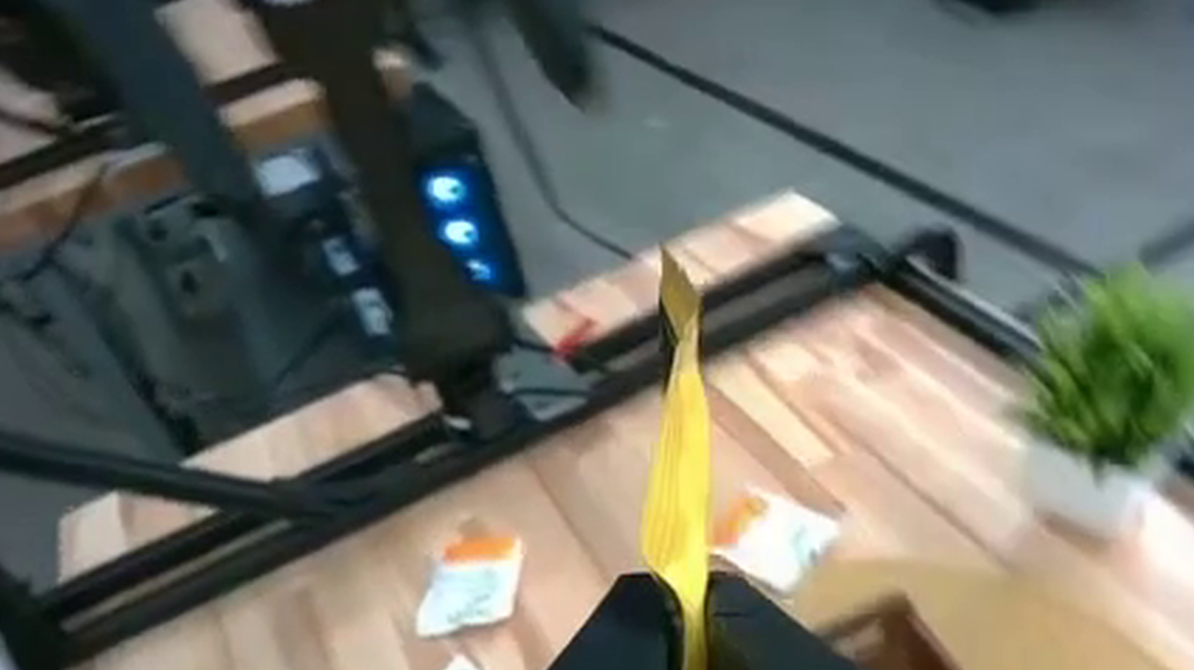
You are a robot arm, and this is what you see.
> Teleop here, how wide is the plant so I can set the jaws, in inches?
4.0
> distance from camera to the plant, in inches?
19.0
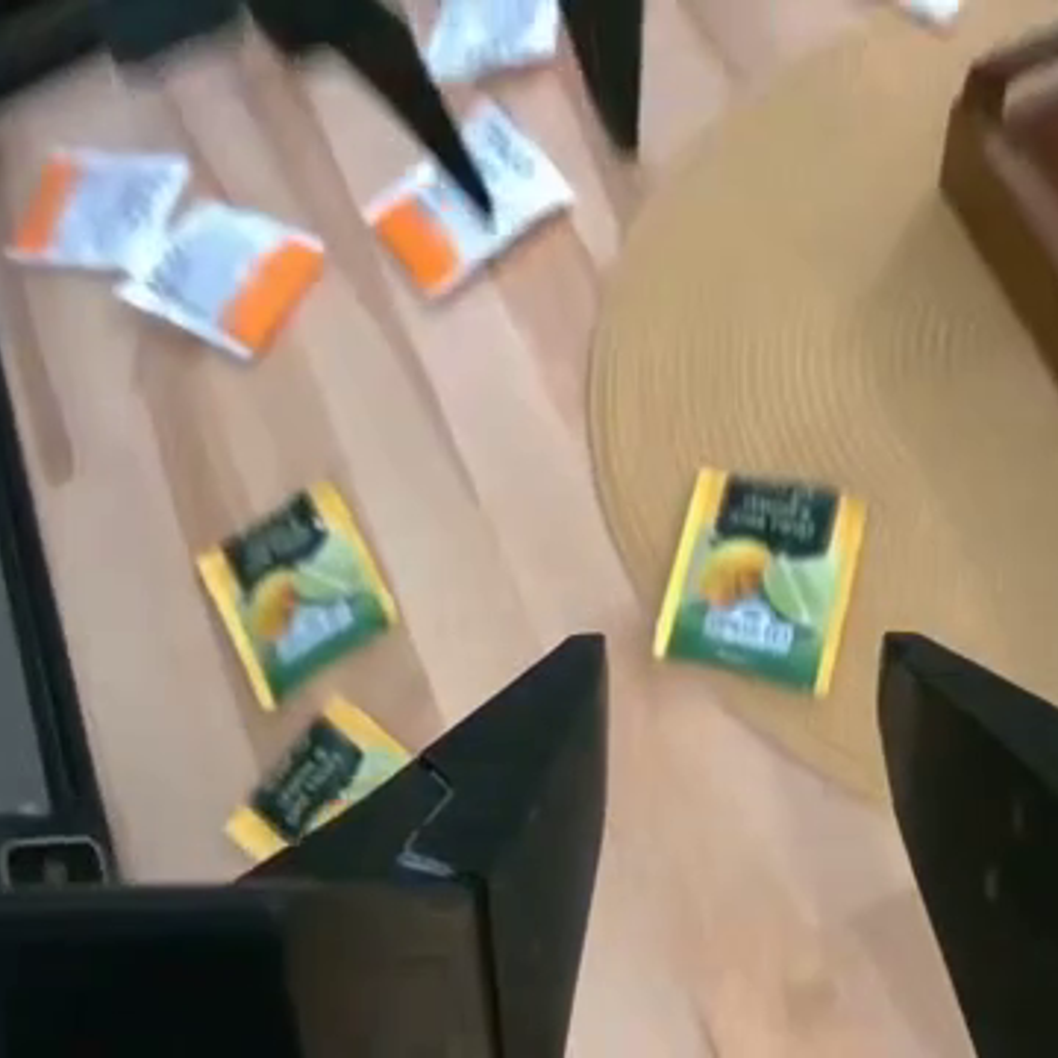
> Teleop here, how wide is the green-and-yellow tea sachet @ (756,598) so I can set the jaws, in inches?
2.6
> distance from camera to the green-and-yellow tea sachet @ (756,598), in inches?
13.8
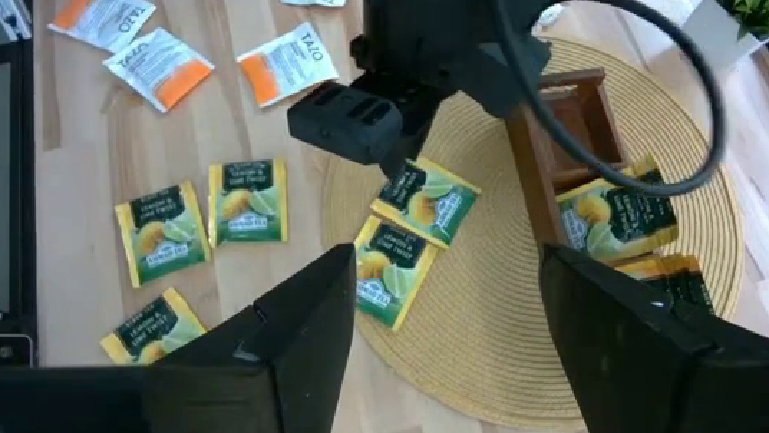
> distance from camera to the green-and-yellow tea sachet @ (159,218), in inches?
15.5
